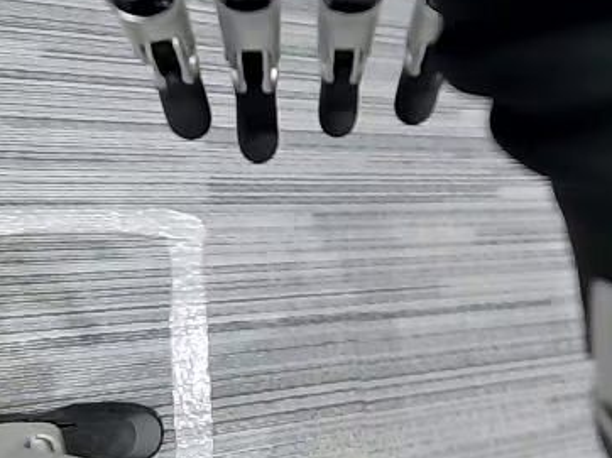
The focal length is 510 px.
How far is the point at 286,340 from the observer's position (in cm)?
59.7

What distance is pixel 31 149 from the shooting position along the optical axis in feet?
1.799

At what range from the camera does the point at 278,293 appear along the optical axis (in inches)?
23.80

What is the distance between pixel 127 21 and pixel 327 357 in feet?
1.725

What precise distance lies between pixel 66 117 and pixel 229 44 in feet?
1.574

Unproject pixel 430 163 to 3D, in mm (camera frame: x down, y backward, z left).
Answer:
(-92, -709, -173)

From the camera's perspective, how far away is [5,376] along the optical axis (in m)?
0.506

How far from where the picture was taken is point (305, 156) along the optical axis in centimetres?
64.7

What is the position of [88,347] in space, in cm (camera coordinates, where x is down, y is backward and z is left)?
(12.4, -53.2, 22.7)

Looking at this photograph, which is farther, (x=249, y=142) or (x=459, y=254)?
(x=459, y=254)

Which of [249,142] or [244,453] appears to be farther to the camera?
[244,453]

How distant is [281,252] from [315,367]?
5.61 inches

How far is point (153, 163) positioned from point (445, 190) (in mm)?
391

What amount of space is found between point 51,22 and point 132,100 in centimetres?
12.0

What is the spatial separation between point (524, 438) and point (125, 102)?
2.171ft

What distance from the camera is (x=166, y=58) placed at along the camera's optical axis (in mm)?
145

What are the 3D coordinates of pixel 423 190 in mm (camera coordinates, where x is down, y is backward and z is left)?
(-54, -697, -161)

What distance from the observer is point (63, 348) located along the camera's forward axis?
1.722 ft

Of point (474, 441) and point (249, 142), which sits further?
point (474, 441)

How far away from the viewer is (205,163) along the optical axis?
0.605m

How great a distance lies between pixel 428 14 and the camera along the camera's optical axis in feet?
0.449
